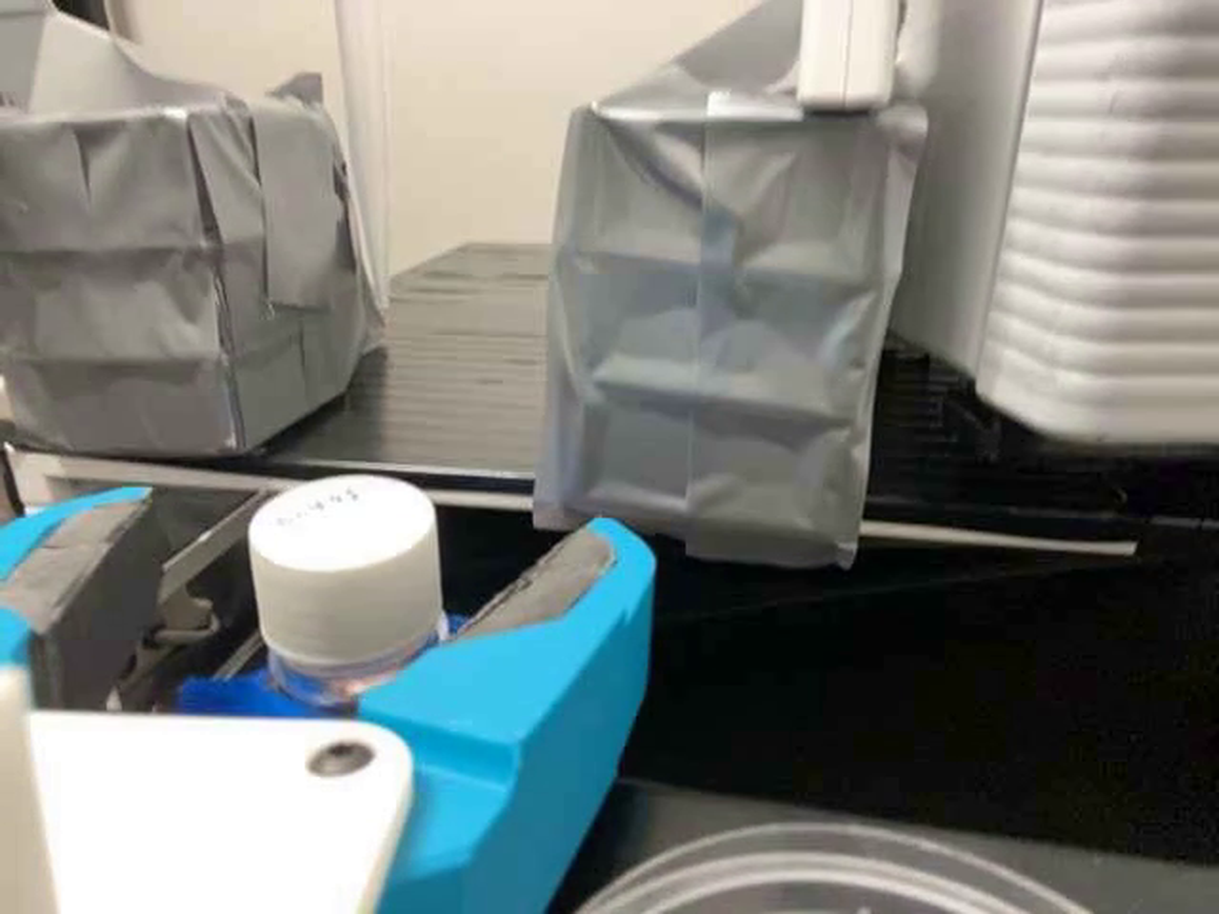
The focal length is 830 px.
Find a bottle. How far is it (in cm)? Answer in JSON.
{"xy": [345, 570], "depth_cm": 16.5}
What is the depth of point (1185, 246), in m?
0.173
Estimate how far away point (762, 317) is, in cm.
21.1
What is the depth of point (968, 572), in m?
0.508
